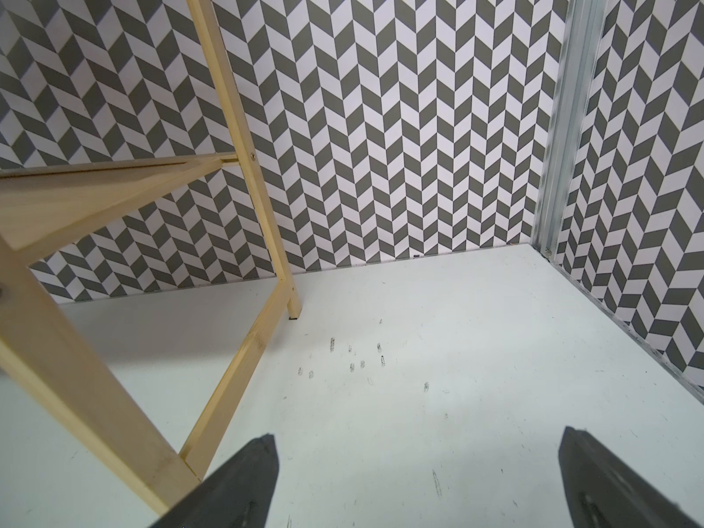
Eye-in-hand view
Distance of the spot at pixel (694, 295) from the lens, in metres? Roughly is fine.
I'd say 0.26 metres.
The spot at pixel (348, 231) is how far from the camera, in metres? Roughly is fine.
About 0.50 metres.
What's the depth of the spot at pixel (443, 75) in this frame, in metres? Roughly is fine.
About 0.39 metres.
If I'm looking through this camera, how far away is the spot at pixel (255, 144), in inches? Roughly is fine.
The camera is 18 inches from the spot at pixel (255, 144).
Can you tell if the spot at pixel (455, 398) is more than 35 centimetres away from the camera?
no
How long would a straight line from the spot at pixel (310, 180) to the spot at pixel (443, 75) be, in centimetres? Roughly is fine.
That's roughly 23 centimetres.
